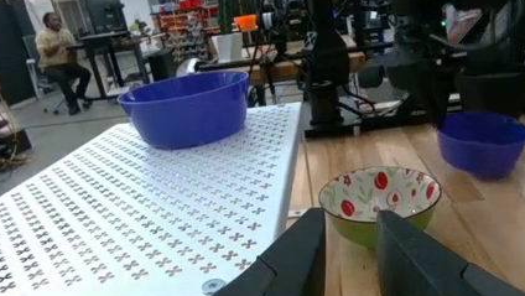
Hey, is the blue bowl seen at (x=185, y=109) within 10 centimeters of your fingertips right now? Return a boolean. False
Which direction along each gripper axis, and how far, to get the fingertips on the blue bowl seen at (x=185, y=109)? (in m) Shift 0.14 meters to the left, 0.03 meters down and 0.27 meters forward.
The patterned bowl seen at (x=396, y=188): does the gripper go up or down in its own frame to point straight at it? It's down.
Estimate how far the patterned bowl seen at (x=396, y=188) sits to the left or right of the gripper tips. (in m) Estimate: 0.07 meters to the right.
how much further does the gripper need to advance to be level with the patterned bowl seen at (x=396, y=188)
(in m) 0.30 meters in the pointing direction.
